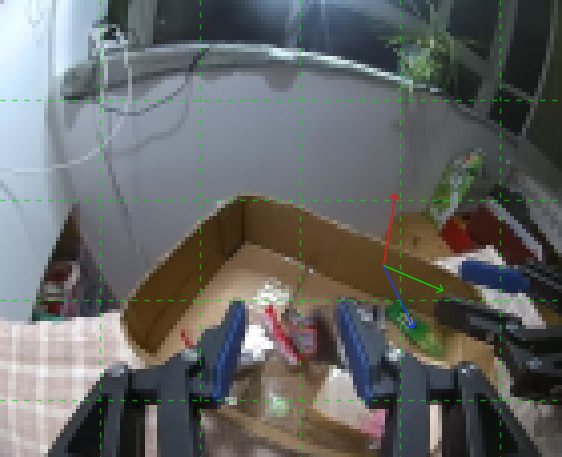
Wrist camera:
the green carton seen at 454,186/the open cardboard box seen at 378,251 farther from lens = the green carton
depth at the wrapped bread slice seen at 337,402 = 126 millimeters
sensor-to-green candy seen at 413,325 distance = 199 millimeters
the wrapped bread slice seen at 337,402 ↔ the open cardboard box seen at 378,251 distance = 135 millimeters
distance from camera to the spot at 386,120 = 556 millimeters
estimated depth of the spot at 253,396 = 150 millimeters
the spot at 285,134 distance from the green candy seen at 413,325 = 459 millimeters
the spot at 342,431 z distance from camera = 120 millimeters
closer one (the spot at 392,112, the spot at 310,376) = the spot at 310,376
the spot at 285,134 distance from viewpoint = 528 millimeters
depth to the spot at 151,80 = 372 millimeters
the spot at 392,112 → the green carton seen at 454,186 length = 368 millimeters
